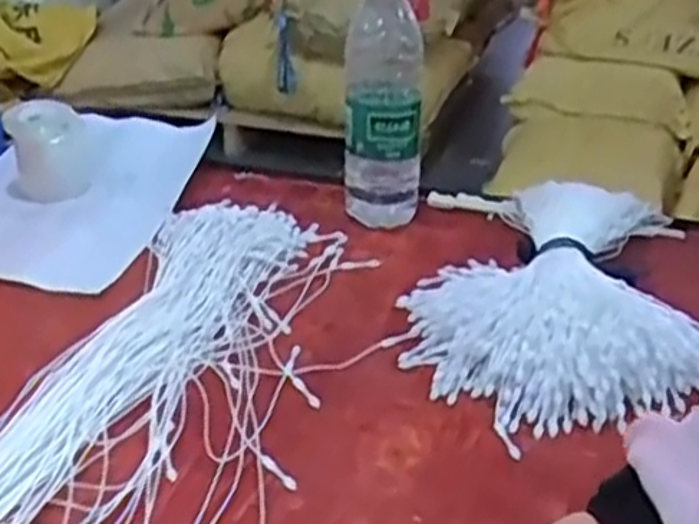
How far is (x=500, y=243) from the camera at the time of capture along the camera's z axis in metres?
0.78

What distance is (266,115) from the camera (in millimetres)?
2855

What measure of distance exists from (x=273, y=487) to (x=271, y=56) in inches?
86.99

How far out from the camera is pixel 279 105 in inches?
110.67

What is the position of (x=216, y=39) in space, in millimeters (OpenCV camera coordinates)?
(-391, -651, 2820)

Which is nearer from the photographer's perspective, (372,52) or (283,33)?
(372,52)

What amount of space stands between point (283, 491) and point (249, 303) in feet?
0.64

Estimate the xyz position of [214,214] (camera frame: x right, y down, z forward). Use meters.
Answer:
(-0.114, -0.040, 0.819)

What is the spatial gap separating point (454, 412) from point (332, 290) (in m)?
0.17

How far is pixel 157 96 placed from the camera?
2.79 m

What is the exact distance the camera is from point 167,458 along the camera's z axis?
0.56m

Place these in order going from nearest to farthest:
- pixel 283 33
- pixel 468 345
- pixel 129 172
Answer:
pixel 468 345, pixel 129 172, pixel 283 33

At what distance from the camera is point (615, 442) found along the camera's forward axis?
1.881 feet

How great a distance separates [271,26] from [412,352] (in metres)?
2.09

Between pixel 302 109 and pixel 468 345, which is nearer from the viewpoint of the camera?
pixel 468 345

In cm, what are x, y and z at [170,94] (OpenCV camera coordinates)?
(-51.4, -48.1, 276.6)

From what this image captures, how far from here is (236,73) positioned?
2802mm

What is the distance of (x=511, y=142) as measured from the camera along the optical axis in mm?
2918

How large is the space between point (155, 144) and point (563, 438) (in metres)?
0.53

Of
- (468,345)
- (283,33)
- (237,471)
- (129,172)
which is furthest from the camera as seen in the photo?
(283,33)

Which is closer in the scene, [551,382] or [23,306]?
[551,382]

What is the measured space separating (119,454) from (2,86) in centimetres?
243.8

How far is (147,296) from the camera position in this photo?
0.70 m
